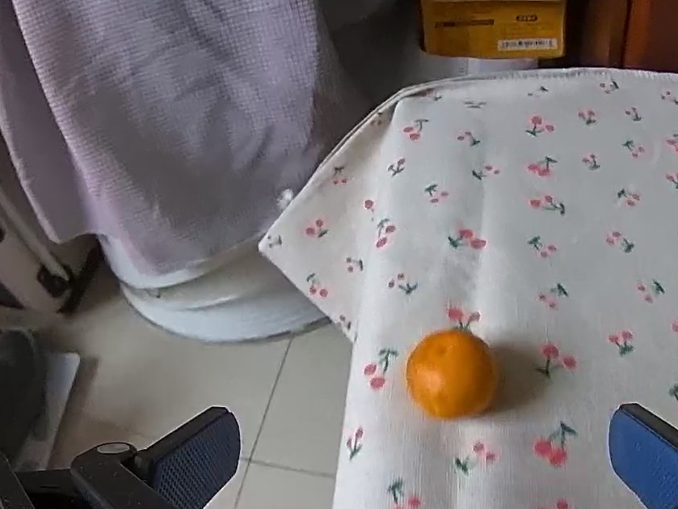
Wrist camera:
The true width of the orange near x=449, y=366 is 3.1cm.
